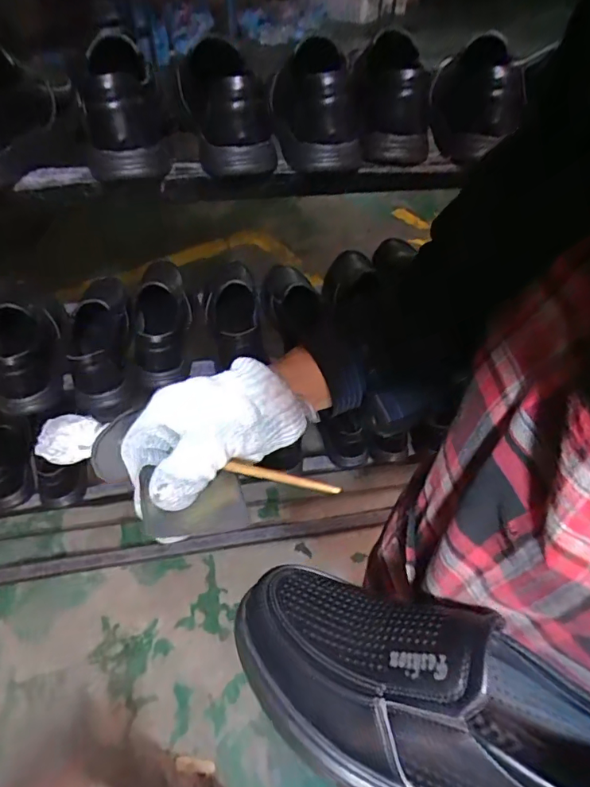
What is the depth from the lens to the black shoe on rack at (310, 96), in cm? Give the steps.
Opposite edges: (312, 35), (332, 173)
Real span parallel to the image plane ≈ 16.3 cm
Span in pixels = √((332 - 312)² + (173 - 35)²) = 139 px
Focal length ≈ 490 px
Distance = focal length · real span / span in pixels = 490 · 16.3 / 139 = 57.5 cm
